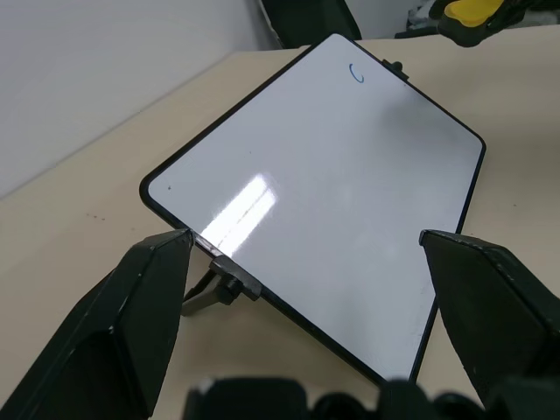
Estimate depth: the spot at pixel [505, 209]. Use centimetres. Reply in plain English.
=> From the viewpoint of this photo, the spot at pixel [505, 209] is 29.0 cm away.
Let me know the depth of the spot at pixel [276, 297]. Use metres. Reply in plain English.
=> From the lens, the spot at pixel [276, 297] is about 0.197 m away.
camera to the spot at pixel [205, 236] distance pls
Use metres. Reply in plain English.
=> The spot at pixel [205, 236] is at a depth of 0.200 m.
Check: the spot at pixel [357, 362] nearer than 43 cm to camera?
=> Yes
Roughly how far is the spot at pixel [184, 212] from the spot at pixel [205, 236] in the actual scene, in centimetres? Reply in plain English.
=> From the spot at pixel [184, 212] to the spot at pixel [205, 236] it is 1.9 cm.
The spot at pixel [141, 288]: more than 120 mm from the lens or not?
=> No
